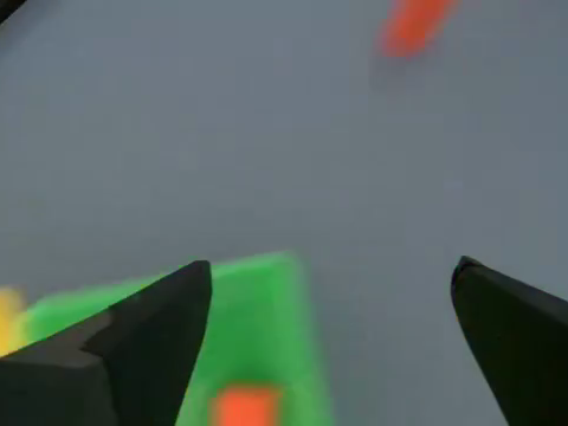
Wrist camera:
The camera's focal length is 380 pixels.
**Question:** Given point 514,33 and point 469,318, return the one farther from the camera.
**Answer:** point 514,33

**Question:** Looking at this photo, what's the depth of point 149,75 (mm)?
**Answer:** 255 millimeters

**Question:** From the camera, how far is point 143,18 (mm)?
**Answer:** 265 millimeters

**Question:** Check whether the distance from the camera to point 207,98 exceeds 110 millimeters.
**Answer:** yes

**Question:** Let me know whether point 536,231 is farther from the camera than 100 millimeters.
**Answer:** yes

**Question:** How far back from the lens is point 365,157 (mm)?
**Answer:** 256 millimeters

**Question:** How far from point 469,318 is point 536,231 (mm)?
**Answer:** 205 millimeters

